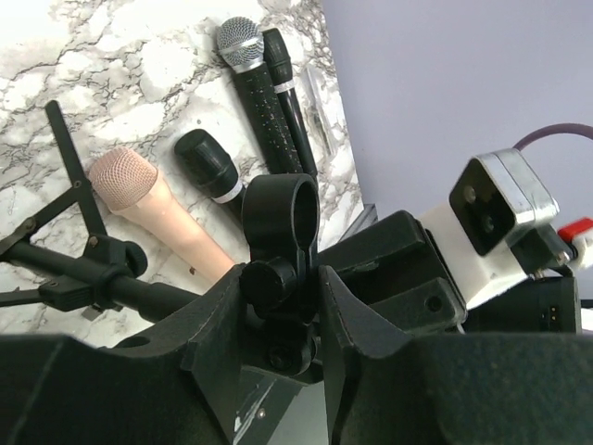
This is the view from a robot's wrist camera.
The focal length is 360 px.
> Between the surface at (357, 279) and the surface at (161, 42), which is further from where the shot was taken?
The surface at (161, 42).
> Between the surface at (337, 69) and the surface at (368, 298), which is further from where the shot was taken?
The surface at (337, 69).
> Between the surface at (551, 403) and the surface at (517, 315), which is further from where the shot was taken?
The surface at (517, 315).
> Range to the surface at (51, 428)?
Approximately 1.4 inches.
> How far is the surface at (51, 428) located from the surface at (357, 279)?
Approximately 6.8 inches.
